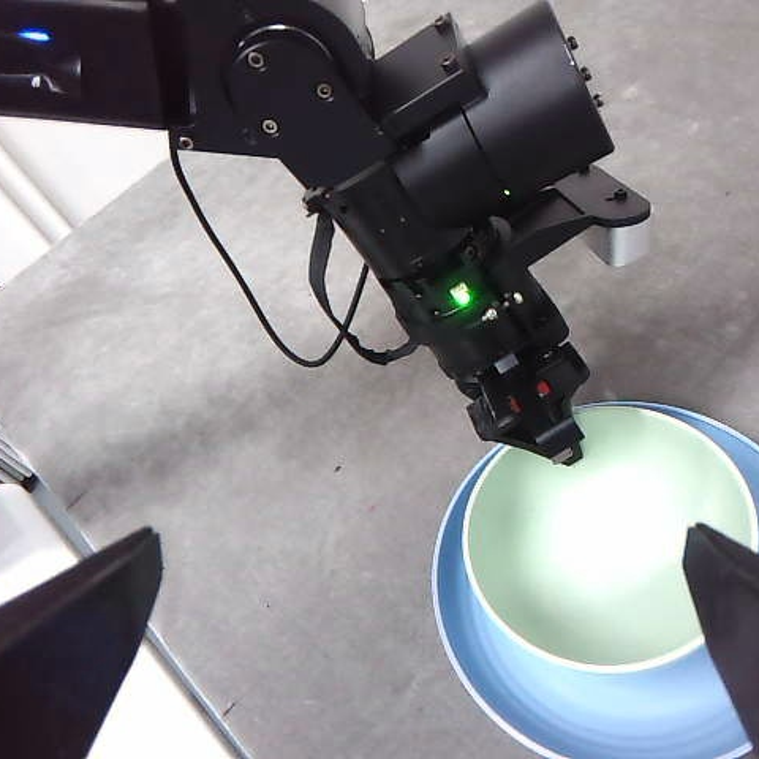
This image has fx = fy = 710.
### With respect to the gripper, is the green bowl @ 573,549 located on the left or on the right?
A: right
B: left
A

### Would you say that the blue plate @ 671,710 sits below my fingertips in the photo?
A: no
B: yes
B

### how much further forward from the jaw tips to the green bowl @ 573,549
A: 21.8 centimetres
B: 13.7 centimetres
A

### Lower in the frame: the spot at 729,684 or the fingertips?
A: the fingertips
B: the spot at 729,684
B

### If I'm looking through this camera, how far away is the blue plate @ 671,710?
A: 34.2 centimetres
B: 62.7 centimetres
A

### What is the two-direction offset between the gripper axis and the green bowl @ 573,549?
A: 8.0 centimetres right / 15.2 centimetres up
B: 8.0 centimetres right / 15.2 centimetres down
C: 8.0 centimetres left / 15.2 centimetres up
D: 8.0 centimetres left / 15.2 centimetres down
B

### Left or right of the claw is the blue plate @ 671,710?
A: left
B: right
B

